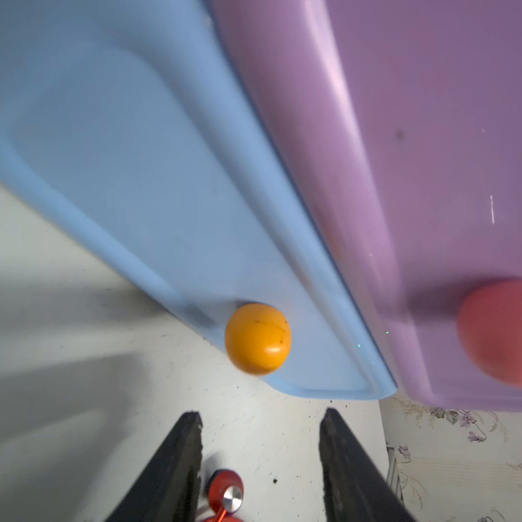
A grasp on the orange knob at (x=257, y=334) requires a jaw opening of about 0.02 m.
